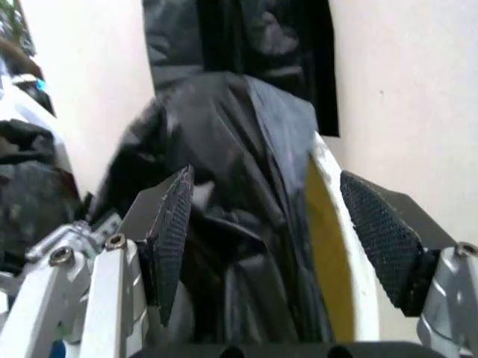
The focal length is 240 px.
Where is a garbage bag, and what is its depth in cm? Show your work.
Location: (278, 41)
Edges: (151, 67), (334, 67)
Span in pixels = 334 − 151 = 183 px
Physical span ≈ 27.8 cm
Distance = focal length × physical span / span in pixels = 240 × 27.8 / 183 = 36.5 cm
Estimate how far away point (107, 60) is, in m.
0.544
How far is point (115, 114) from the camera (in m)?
0.577
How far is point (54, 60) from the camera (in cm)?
59.6
